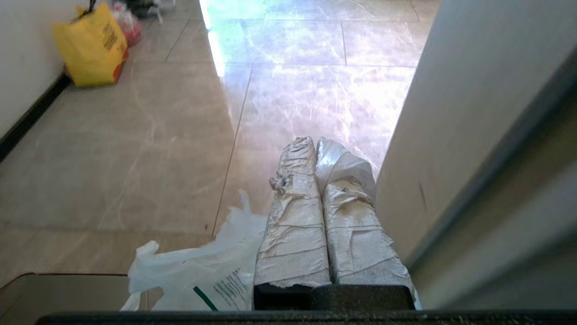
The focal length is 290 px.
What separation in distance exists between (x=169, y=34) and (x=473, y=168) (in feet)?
5.424

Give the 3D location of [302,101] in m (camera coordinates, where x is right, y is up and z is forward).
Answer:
(0.050, 0.247, 1.166)

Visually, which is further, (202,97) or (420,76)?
(202,97)

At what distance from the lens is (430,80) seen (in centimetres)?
32.8

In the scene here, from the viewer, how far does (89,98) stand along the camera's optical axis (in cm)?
120.4

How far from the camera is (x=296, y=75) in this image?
1278mm

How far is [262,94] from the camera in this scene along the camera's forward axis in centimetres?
119.9

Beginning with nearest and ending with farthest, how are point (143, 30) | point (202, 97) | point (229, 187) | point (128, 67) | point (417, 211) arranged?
1. point (417, 211)
2. point (229, 187)
3. point (202, 97)
4. point (128, 67)
5. point (143, 30)

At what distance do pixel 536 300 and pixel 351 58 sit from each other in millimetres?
1289

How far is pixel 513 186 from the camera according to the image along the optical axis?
0.676ft

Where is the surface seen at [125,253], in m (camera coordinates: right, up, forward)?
(-0.442, -0.244, 0.777)

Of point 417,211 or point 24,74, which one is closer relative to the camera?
point 417,211

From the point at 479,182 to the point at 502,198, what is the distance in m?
0.020

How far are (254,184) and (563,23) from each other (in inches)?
32.09

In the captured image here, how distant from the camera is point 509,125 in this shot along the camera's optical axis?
0.633ft

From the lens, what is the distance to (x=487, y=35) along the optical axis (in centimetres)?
22.2

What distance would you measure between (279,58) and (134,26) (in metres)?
0.735

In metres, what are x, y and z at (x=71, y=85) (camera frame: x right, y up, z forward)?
(-0.953, 0.337, 1.260)

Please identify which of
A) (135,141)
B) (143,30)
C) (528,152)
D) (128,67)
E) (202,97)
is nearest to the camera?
(528,152)

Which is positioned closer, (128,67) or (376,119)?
(376,119)

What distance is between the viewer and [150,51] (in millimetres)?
1428

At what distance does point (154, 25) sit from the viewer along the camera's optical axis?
1.599 meters

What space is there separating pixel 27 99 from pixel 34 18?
12.57 inches
